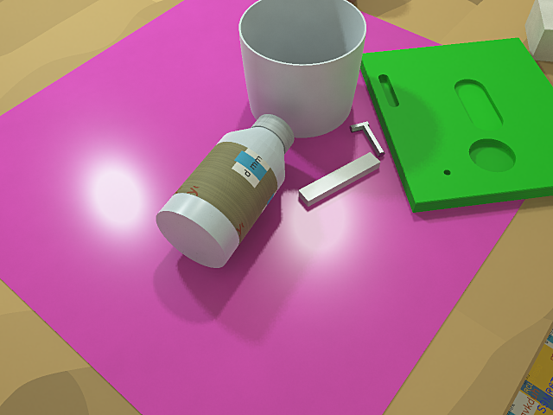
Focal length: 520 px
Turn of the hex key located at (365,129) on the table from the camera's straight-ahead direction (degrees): 16
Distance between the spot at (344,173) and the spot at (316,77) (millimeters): 69
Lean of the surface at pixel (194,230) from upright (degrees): 0
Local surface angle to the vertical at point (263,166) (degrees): 46
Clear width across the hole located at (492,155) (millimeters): 32
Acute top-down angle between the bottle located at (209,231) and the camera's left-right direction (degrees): 61
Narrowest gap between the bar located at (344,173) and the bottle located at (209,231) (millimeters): 14
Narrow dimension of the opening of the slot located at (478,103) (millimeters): 25
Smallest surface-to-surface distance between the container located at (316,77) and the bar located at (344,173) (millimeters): 37
